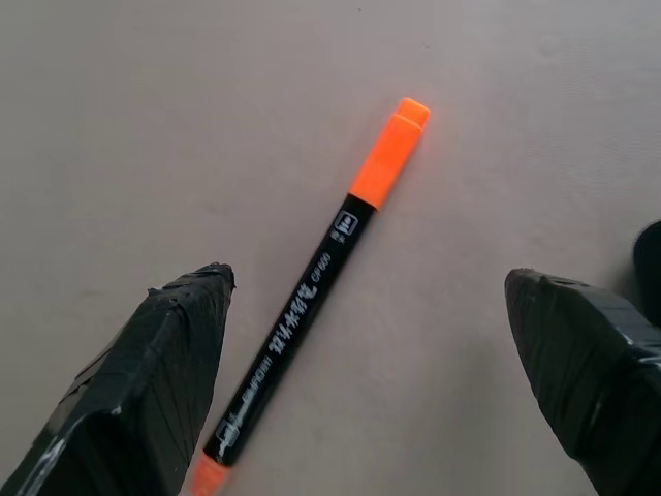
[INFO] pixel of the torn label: No torn label visible.
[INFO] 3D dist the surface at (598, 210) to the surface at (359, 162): 7.2cm.
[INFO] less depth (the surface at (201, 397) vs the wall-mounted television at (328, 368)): Not in this picture.
